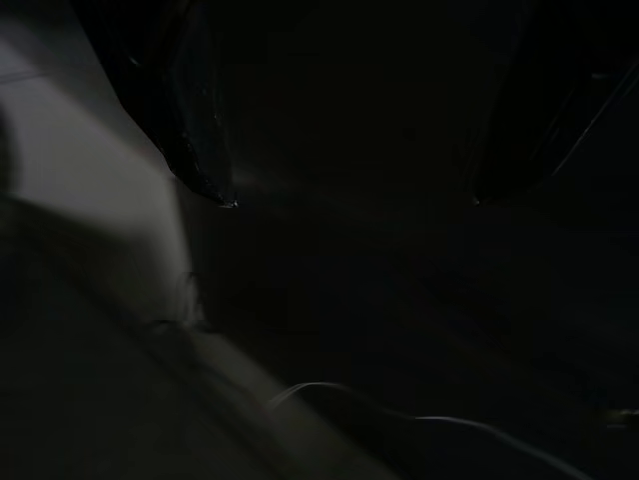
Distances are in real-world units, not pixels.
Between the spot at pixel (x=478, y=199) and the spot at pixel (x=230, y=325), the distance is 79.8cm.
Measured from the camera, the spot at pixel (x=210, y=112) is 8.3cm away.
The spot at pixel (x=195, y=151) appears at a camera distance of 8.3cm.
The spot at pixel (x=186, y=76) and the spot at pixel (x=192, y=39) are 0.6cm apart.
